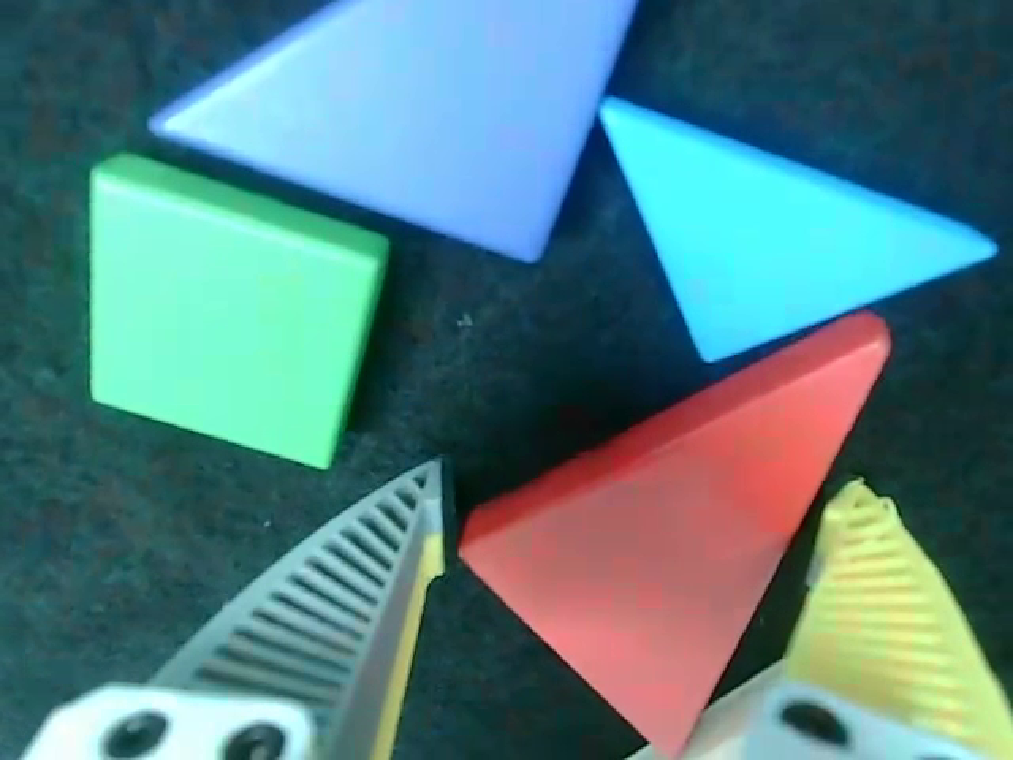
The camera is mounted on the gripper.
distance from camera to the green square	92 mm
distance camera to the black table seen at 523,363	107 mm
the green square seen at 231,309–the black table distance	41 mm
the green square est. width	35 mm
more distant of the red triangle seen at 665,539 / the blue triangle seen at 762,238	the red triangle
